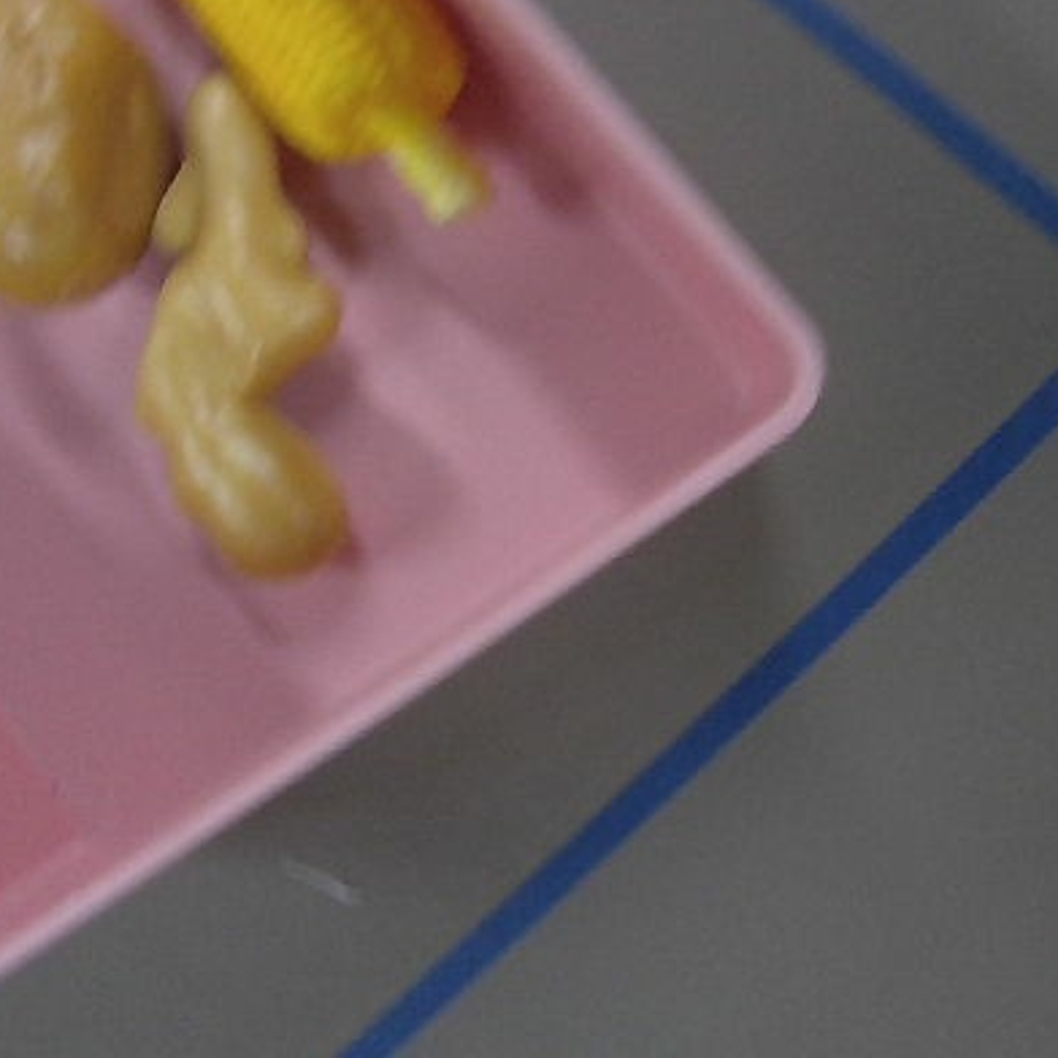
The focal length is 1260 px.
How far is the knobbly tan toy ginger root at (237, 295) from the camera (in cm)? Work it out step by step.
Actual span ≈ 12.0 cm
Edges: (231, 82), (245, 568)
Span in pixels = √((245 - 231)² + (568 - 82)²) = 486 px
Distance from the camera = focal length × actual span / span in pixels = 1260 × 12.0 / 486 = 31.1 cm
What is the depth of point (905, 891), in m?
0.30
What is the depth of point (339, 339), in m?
0.33
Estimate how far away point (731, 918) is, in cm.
31.1
